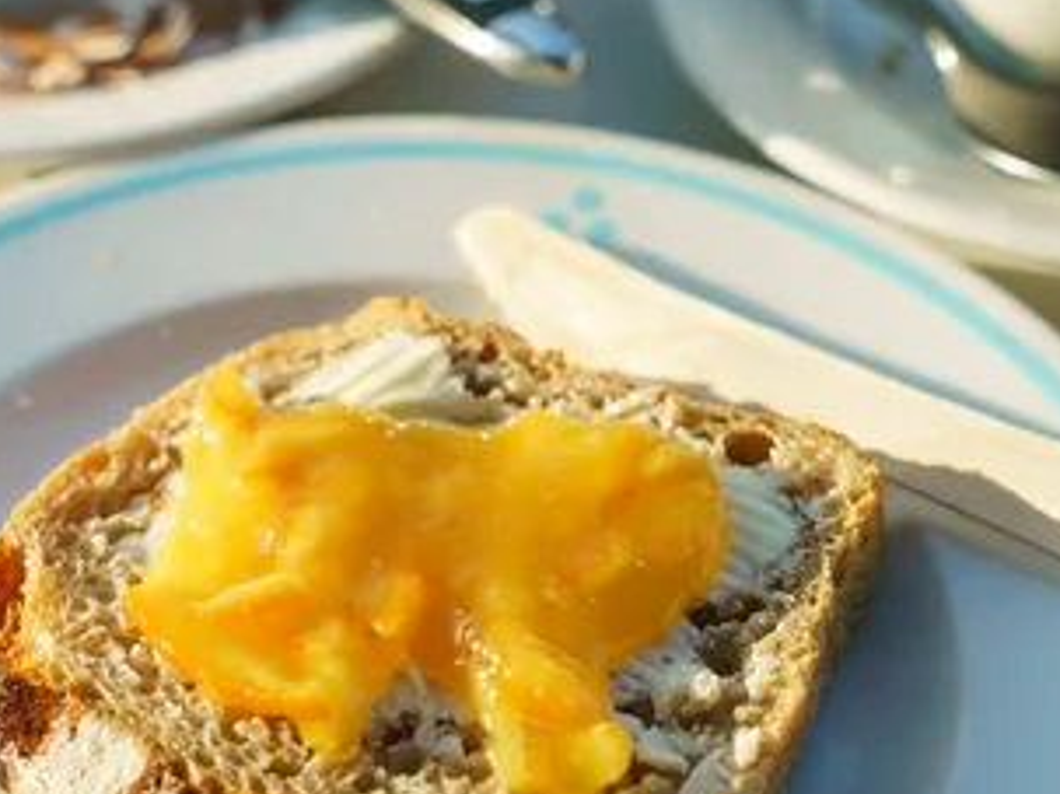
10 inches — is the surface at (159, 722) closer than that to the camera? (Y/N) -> N.
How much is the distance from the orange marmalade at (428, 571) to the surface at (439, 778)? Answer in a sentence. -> The real-world distance between the orange marmalade at (428, 571) and the surface at (439, 778) is approximately 1.0 inches.
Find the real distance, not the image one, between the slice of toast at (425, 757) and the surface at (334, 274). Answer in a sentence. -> The actual distance between the slice of toast at (425, 757) and the surface at (334, 274) is close to 4.3 inches.
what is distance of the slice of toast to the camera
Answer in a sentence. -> As far as I can tell, the slice of toast is 17.9 inches from the camera.
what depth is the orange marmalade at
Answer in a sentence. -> Seen from the camera, the orange marmalade lies at a depth of 18.0 inches.
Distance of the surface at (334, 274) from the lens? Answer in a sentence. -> The depth of the surface at (334, 274) is 21.4 inches.
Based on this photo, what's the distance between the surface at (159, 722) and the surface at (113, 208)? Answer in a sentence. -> As the crow flies, the surface at (159, 722) to the surface at (113, 208) is 4.3 inches.
